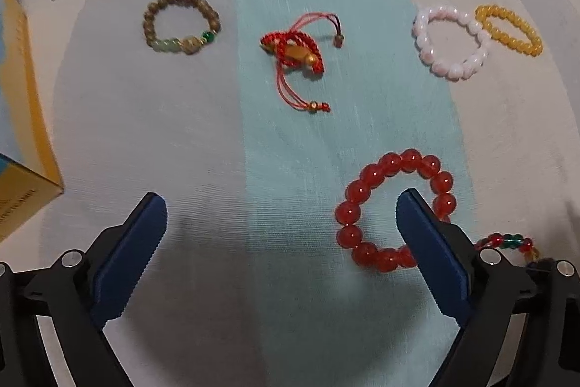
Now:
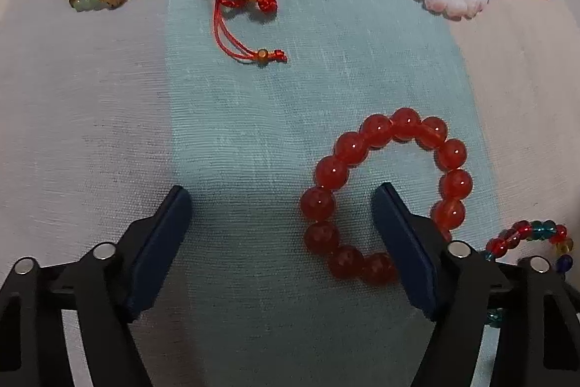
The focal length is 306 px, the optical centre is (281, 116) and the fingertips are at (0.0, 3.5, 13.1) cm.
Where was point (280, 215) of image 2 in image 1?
[321, 220]
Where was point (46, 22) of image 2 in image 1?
[124, 55]
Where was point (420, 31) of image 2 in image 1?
[426, 89]
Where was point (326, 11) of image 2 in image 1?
[359, 73]
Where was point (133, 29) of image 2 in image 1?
[210, 75]
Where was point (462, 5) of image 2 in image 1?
[459, 70]
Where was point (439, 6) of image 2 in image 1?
[442, 71]
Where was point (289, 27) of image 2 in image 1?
[331, 84]
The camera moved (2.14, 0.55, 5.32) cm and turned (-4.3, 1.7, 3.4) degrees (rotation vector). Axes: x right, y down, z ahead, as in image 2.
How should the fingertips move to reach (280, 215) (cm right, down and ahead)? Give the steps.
Match in image 1: (321, 220)
Lens distortion: too large to triangulate
Depth by eye ≈ 11.3 cm
Right of the camera = (x − centre x) × depth / focal length = (280 − 281) × 11.3 / 306 = 0.0 cm
Down from the camera = (y − centre y) × depth / focal length = (215 − 116) × 11.3 / 306 = 3.7 cm
Offset = (right, down, depth) − fingertips = (0.0, 3.7, 11.3) − (0.0, 3.5, 13.1) = (0.0, 0.2, -1.8) cm
Between the fingers? yes
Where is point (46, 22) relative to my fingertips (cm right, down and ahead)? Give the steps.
Match in image 1: (124, 55)
Lens distortion: too large to triangulate
Depth by eye ≈ 14.7 cm
Right of the camera ≈ -15.1 cm
Down from the camera ≈ -6.0 cm
Offset = (right, down, depth) − fingertips = (-15.1, -6.0, 14.7) − (0.0, 3.5, 13.1) = (-15.1, -9.5, 1.6) cm
Between the fingers? no
